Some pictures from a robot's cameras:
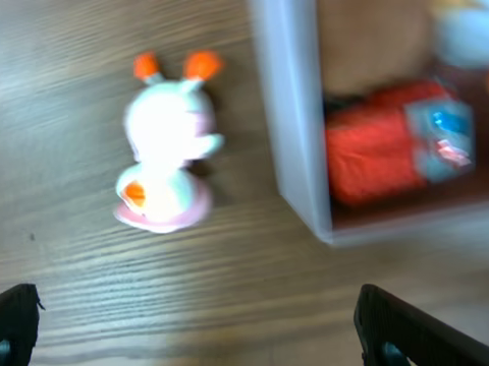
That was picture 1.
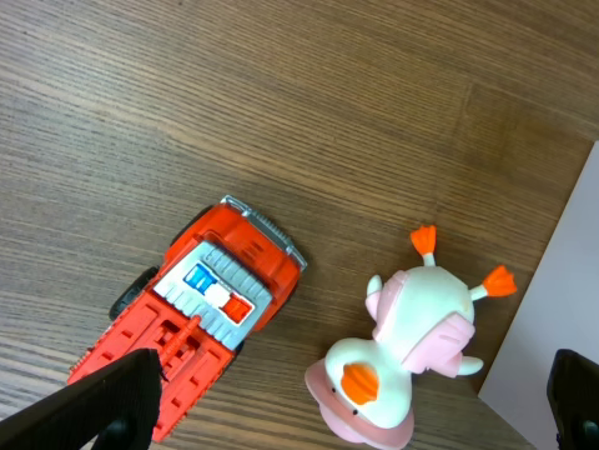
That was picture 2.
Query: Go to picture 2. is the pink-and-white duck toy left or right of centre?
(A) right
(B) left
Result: (A)
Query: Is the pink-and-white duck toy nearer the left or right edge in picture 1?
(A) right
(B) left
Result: (B)
